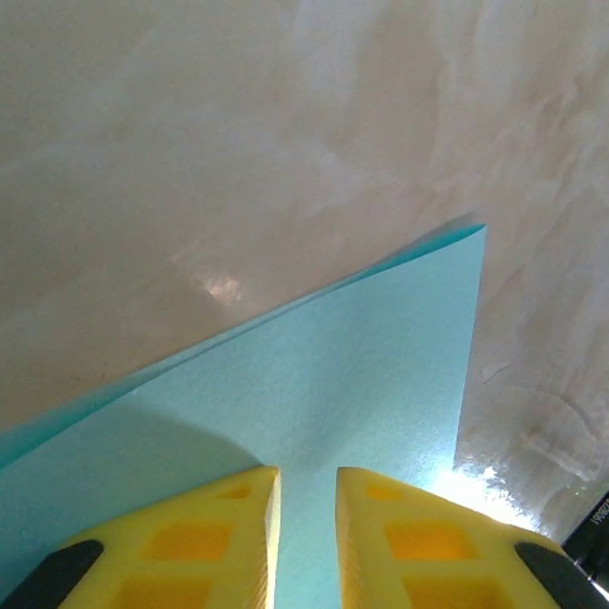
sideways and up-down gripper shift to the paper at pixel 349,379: 1 cm to the right and 2 cm up.
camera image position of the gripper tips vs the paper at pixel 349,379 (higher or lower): Lower.
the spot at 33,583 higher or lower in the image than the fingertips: Lower.
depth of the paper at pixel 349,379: 10 cm.
